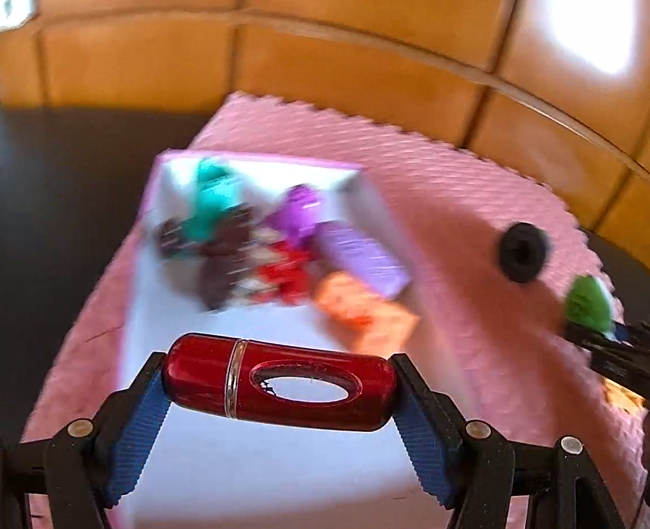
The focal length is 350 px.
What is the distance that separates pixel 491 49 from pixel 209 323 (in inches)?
20.16

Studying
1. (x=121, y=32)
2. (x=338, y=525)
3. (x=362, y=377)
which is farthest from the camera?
(x=121, y=32)

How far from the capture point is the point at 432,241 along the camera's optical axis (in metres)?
0.32

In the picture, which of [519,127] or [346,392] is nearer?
[346,392]

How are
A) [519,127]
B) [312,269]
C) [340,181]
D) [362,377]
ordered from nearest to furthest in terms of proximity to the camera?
[362,377], [312,269], [340,181], [519,127]

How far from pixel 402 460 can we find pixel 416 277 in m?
0.12

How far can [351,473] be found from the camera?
160mm

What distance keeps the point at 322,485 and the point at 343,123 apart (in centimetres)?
43.8

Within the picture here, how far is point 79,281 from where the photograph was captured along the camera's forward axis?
0.686ft

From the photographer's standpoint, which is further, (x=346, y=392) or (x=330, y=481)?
(x=330, y=481)

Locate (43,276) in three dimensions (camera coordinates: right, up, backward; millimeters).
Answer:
(-214, -9, -206)

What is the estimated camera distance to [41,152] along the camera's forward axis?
0.34m

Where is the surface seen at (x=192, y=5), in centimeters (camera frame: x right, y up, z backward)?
(-17.6, 37.3, -37.6)

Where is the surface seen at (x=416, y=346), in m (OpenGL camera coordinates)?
(0.062, -0.054, -0.226)

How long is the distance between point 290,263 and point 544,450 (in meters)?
0.18

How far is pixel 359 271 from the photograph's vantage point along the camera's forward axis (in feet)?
0.76

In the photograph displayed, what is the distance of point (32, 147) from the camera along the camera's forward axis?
343 mm

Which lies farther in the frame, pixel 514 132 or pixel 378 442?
pixel 514 132

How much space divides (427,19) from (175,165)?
1.281 feet

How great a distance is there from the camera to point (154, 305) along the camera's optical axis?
19.8 cm

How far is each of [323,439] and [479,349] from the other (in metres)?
0.14

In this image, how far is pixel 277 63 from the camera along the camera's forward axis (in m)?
0.45

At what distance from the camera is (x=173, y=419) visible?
15.5cm
